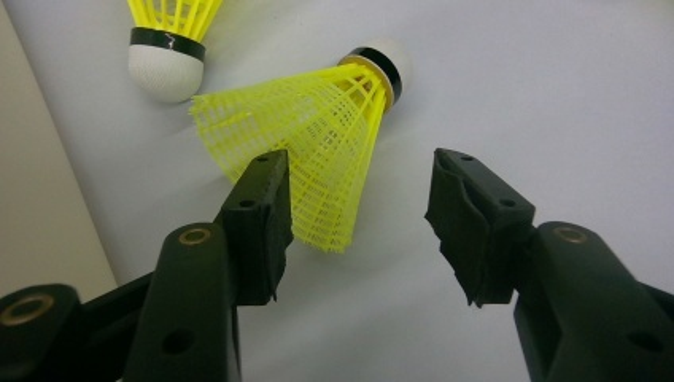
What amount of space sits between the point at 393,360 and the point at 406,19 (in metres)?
0.148

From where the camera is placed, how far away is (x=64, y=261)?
130 millimetres

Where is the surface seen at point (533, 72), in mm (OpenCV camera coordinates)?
(90, -54, 156)

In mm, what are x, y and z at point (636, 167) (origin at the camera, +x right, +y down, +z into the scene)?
(132, -10, 150)

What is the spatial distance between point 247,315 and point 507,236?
10.2 centimetres

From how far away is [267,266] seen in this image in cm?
7.9

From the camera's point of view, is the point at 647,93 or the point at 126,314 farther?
the point at 647,93

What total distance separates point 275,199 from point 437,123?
0.304 ft

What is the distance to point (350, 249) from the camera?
5.55 inches

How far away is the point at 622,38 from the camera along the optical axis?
161mm

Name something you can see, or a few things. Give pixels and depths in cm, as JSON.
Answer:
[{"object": "yellow shuttlecock", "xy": [318, 144], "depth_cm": 11.3}]

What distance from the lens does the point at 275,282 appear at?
0.277ft

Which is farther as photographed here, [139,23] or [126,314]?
[139,23]

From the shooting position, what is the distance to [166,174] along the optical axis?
143mm

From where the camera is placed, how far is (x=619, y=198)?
0.148 metres

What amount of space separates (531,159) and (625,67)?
66 mm

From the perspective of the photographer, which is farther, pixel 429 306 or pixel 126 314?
pixel 429 306

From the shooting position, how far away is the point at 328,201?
0.119m
